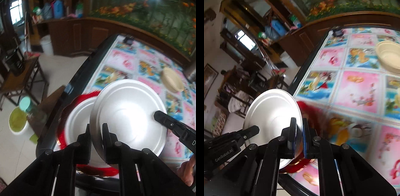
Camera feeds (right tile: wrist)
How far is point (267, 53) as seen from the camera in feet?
6.354

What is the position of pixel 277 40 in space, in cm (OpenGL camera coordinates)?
(-41.7, 101.7, -137.9)

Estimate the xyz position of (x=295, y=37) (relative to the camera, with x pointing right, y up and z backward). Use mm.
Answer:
(-90, 924, -1201)

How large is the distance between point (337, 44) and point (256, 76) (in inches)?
35.45

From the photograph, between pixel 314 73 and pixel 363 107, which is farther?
pixel 314 73

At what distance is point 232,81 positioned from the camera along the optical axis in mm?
919

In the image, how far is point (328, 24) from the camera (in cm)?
91.5

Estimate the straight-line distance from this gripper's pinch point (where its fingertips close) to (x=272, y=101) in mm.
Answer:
73

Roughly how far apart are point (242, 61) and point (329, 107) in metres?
4.373

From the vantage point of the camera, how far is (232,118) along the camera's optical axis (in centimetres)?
259.6

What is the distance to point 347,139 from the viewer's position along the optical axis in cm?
17.6

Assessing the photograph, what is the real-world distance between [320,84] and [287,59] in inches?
66.28

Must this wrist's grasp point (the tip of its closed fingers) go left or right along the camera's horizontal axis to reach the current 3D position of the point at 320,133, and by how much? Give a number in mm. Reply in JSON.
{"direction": "right", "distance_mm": 50}

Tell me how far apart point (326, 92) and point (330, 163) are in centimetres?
24.0

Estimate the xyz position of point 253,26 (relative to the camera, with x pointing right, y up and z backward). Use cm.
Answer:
(-98.9, 150.3, -130.6)

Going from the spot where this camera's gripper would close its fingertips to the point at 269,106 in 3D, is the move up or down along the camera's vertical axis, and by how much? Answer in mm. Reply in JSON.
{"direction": "up", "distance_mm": 21}

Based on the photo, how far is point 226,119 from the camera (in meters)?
2.892

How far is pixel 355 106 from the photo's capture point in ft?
0.672

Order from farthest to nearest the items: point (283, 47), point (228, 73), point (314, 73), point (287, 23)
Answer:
point (283, 47) → point (287, 23) → point (228, 73) → point (314, 73)

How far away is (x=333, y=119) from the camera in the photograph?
220 mm

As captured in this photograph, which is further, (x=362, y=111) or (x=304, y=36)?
(x=304, y=36)

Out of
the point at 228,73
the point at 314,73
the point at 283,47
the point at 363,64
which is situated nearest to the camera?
the point at 363,64

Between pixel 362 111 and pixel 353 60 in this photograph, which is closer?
pixel 362 111

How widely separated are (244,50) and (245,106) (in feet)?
8.422

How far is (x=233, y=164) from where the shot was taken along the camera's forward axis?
0.132ft

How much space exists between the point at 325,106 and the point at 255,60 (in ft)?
12.125

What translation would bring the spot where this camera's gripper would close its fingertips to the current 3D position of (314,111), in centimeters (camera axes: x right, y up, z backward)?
(3.9, -0.2, -13.5)
